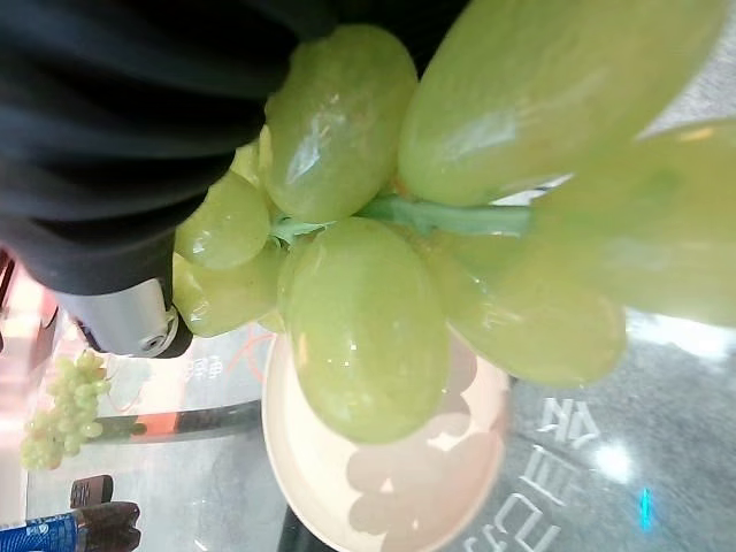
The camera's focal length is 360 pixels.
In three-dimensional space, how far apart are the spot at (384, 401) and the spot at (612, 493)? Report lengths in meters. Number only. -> 0.161
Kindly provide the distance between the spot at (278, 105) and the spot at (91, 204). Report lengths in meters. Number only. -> 0.035
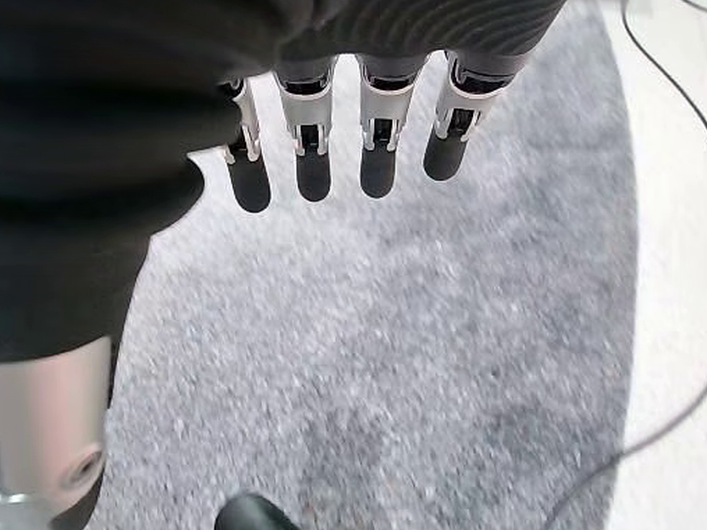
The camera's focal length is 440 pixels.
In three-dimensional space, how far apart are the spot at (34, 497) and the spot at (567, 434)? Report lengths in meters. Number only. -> 0.552
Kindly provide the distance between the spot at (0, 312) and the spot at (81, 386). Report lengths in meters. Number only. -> 0.019
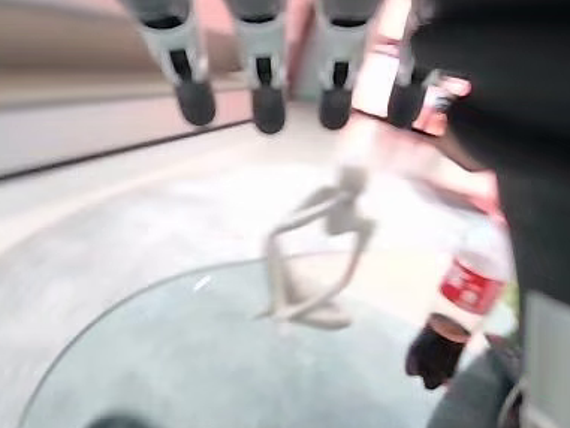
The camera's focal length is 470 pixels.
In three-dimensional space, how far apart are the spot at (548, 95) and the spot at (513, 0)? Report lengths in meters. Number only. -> 0.010
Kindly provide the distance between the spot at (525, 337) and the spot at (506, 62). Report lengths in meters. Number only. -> 0.048
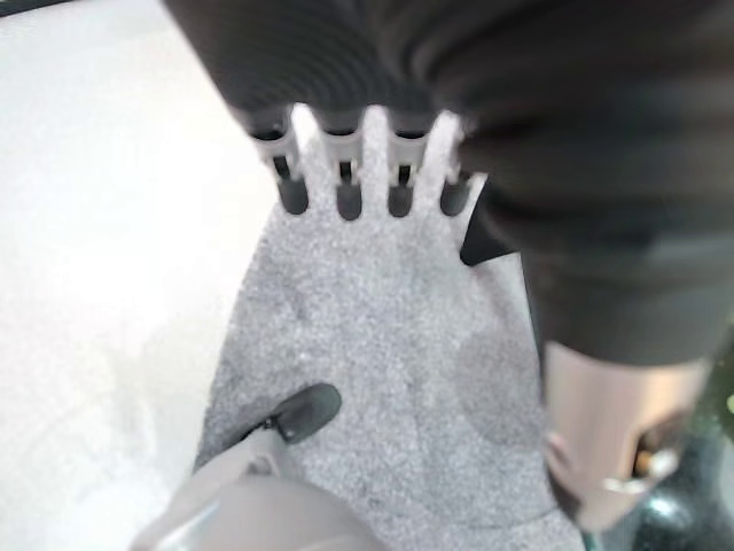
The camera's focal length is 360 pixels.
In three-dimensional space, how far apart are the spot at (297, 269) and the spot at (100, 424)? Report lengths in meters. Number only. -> 0.402
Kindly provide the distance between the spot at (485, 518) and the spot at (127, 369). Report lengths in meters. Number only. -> 0.640
